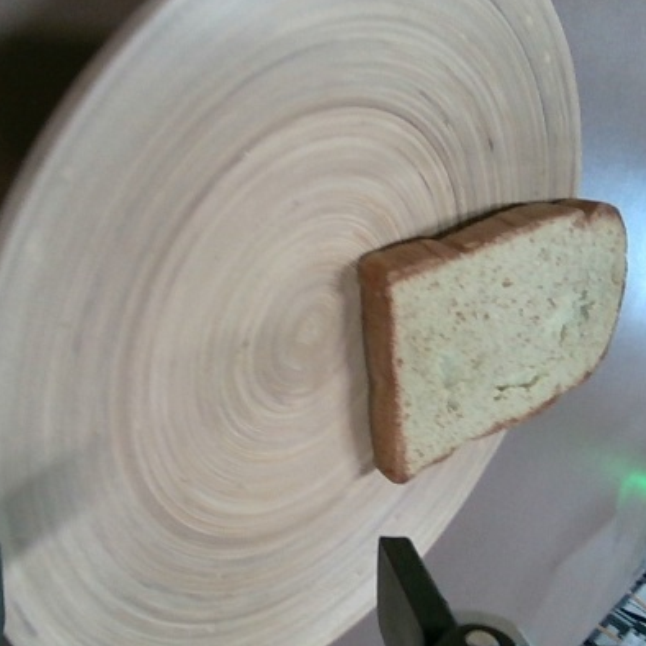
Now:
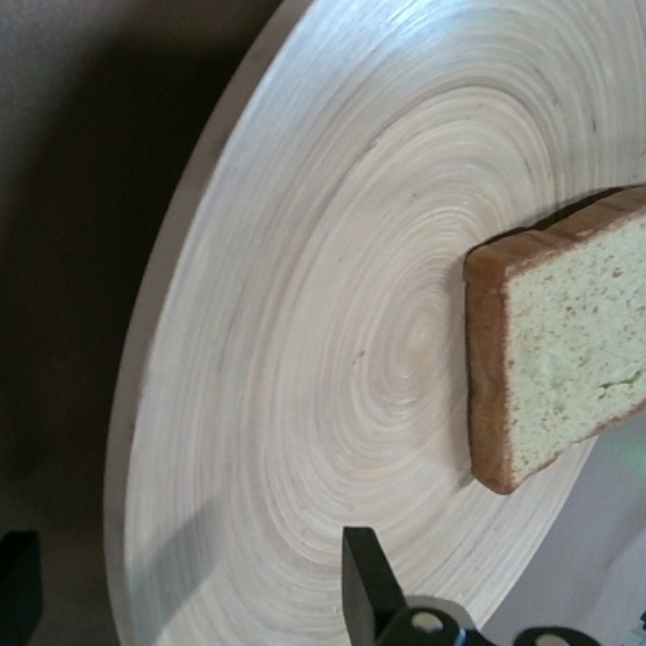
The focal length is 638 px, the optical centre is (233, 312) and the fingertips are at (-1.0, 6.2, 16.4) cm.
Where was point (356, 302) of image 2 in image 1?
[237, 297]
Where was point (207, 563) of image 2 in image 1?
[69, 516]
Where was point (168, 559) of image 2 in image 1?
[19, 505]
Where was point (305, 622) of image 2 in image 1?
[185, 584]
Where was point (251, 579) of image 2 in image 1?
[124, 539]
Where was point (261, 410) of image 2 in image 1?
[132, 388]
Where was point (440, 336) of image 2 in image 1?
[334, 334]
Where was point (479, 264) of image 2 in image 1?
[368, 268]
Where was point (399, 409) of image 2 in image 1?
[291, 398]
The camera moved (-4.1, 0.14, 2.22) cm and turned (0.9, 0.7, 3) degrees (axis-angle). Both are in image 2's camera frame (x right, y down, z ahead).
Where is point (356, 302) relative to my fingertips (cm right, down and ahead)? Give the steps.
Match in image 1: (237, 297)
Lens distortion: small
With the camera's turn undone = (237, 297) rotated by (-0.9, -0.7, -3) degrees = (229, 307)
Parallax in x = 229 − 356 = -127 px
Pixels from centre = 229 − 233 = -4 px
Depth = (focal length × move right − pixels from centre × move ahead) / parallax = (638 × (-4.1) − (-4) × 2.22) / (-127) = (-2615.8 − (-8.88)) / (-127) = -2606.92 / (-127) = 20.5 cm
Right of the camera = (x − centre x) × depth / focal length = (356 − 233) × 20.5 / 638 = 4.0 cm
Down from the camera = (y − centre y) × depth / focal length = (302 − 312) × 20.5 / 638 = -0.3 cm
From the fingertips = (right, down, depth) − fingertips = (4.0, -0.3, 20.5) − (-1.0, 6.2, 16.4) = (5.0, -6.5, 4.1) cm
Would closing now pinch that exact spot? no
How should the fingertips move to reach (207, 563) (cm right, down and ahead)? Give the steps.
Match in image 1: (69, 516)
Lens distortion: small
With the camera's turn undone = (69, 516) rotated by (-0.9, -0.7, -3) degrees = (71, 536)
Parallax in x = 71 − 207 = -136 px
Pixels from centre = 71 − 233 = -162 px
Depth = (focal length × move right − pixels from centre × move ahead) / parallax = (638 × (-4.1) − (-162) × 2.22) / (-136) = (-2615.8 − (-359.64)) / (-136) = -2256.16 / (-136) = 16.6 cm
Right of the camera = (x − centre x) × depth / focal length = (207 − 233) × 16.6 / 638 = -0.7 cm
Down from the camera = (y − centre y) × depth / focal length = (563 − 312) × 16.6 / 638 = 6.5 cm
From the fingertips = (right, down, depth) − fingertips = (-0.7, 6.5, 16.6) − (-1.0, 6.2, 16.4) = (0.3, 0.3, 0.2) cm
Would closing now pinch that exact spot? yes
